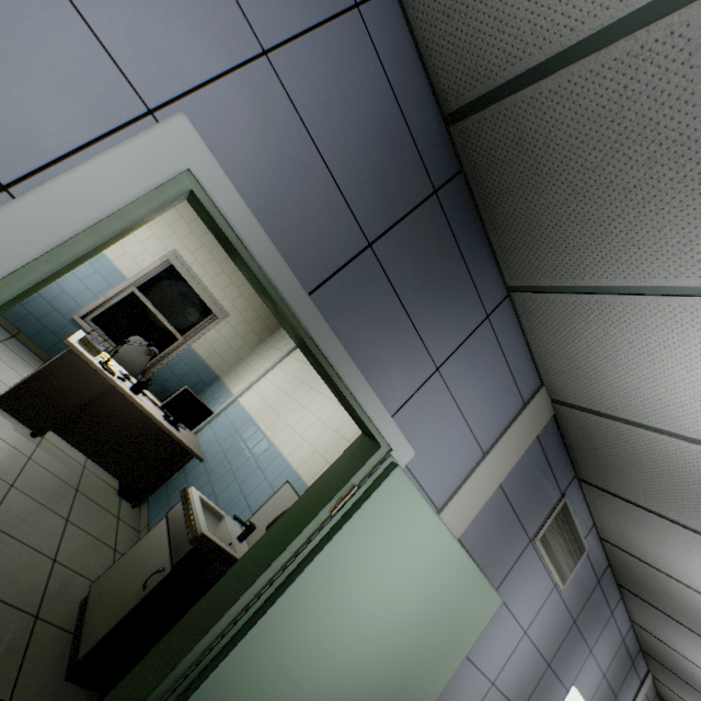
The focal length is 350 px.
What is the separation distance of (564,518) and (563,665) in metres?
1.89

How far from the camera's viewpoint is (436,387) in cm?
204

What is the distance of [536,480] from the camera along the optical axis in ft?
9.05

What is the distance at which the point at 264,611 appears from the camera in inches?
62.5

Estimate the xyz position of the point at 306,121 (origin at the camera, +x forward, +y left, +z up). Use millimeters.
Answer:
(1419, 180, 929)

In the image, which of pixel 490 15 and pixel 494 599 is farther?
pixel 494 599

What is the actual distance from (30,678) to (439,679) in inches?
88.4

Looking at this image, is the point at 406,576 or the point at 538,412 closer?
the point at 406,576

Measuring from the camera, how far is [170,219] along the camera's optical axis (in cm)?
552

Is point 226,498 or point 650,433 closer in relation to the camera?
point 650,433

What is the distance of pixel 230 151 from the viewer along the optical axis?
130 cm

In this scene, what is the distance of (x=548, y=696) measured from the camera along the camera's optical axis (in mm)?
3557

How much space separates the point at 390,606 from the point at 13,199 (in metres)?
2.37

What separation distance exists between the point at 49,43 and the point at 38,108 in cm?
19

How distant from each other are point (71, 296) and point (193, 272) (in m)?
1.68

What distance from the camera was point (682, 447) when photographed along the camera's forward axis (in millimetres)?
2002

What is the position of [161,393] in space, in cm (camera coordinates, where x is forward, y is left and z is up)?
(586, 316, -72)

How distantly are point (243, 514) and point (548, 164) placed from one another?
3.27m

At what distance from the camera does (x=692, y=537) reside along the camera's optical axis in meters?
2.46

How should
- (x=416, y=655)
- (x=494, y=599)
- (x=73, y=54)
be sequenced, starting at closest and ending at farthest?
(x=73, y=54) → (x=416, y=655) → (x=494, y=599)

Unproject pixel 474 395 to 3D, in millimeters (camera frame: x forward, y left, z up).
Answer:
(2223, -788, -288)

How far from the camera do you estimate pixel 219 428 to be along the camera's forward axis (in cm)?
468

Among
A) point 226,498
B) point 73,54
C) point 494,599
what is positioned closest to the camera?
point 73,54
